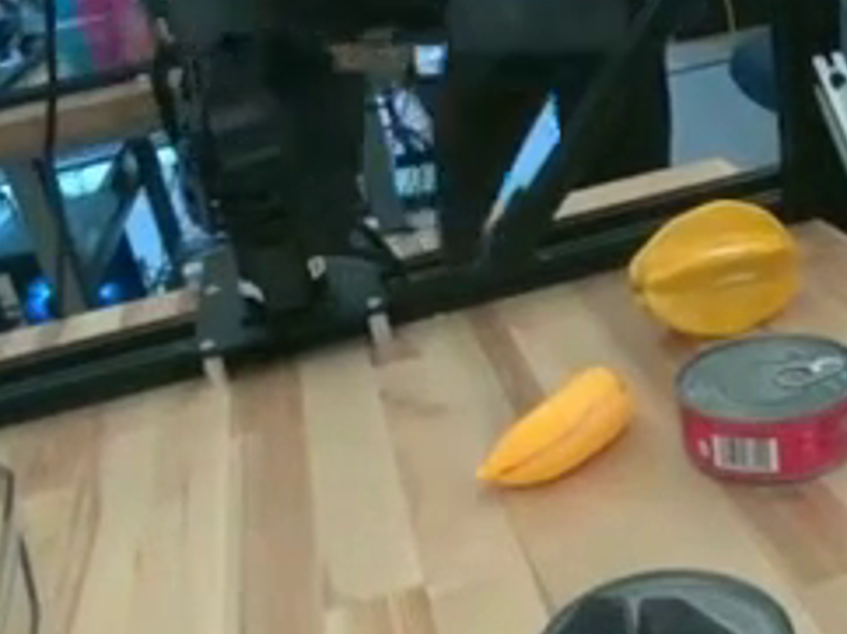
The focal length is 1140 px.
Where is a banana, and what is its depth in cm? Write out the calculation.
Position in the image: (558, 436)
Edges: (497, 481), (626, 385)
Size in the image = sqrt((626 - 497)^2 + (481 - 385)^2) = 161 px
True size ≈ 7.9 cm
Depth = focal length * true size / size in the image = 1140 * 7.9 / 161 = 55.9 cm
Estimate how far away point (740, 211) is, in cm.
62.7
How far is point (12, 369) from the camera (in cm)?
75.0
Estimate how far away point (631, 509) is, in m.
0.503
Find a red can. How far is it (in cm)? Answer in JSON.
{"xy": [768, 387], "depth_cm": 50.7}
